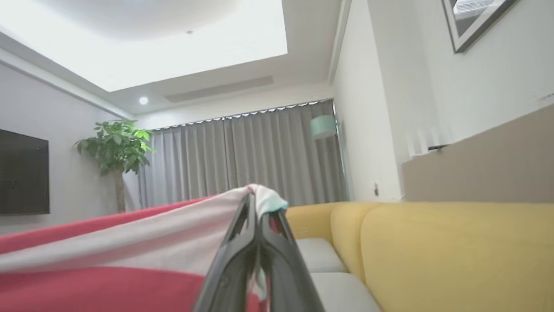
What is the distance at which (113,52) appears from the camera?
8.597 ft

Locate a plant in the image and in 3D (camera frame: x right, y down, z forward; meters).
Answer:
[116, 149], at (-1.861, -0.079, 2.915)

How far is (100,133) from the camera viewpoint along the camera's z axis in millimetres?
2991

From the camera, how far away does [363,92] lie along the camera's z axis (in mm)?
2176

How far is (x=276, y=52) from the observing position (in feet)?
9.894

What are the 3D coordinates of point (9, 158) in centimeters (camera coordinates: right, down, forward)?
(-221.7, 0.9, 195.4)

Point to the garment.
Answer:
(76,297)

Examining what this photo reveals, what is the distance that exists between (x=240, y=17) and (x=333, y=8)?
0.818 m

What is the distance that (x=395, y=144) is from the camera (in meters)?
1.605

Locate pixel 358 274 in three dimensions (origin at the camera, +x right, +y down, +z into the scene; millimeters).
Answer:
(437, 637, 1383)

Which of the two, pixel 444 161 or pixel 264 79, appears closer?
pixel 444 161

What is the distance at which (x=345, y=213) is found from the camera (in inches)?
69.25

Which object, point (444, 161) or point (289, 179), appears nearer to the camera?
point (444, 161)

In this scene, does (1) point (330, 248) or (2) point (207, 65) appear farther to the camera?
(2) point (207, 65)

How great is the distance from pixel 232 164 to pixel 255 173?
0.355 metres

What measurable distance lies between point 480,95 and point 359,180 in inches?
57.75

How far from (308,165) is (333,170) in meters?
0.342

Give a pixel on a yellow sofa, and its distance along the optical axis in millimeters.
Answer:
(448, 265), 503 millimeters

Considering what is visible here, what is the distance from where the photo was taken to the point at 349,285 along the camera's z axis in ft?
3.566

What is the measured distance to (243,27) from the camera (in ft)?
8.446
